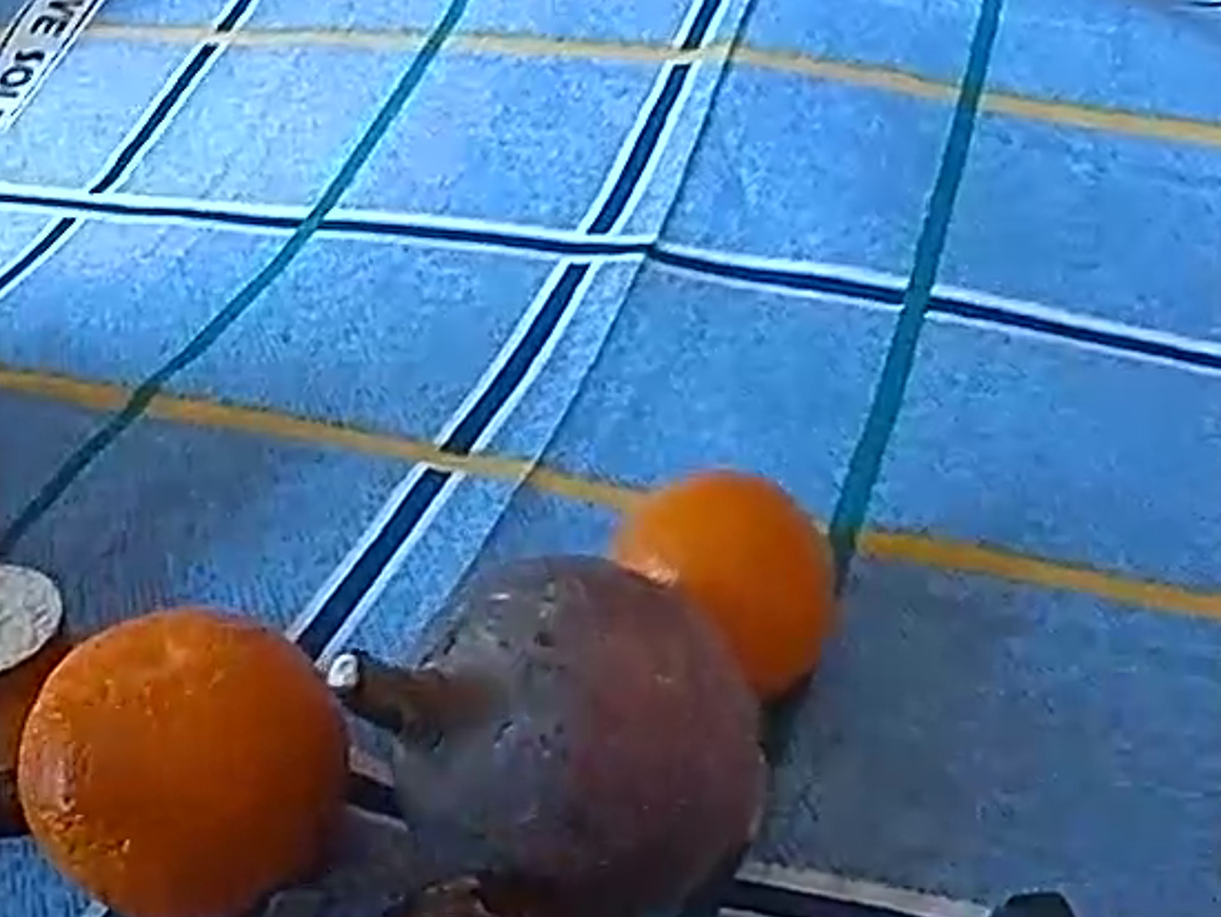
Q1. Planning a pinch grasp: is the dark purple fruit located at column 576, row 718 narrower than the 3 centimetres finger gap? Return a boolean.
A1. false

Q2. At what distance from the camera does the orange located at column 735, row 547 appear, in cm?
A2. 19.9 centimetres

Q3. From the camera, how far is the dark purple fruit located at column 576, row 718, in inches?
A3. 6.1 inches

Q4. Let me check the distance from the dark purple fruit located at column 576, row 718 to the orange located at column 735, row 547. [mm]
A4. 52 millimetres

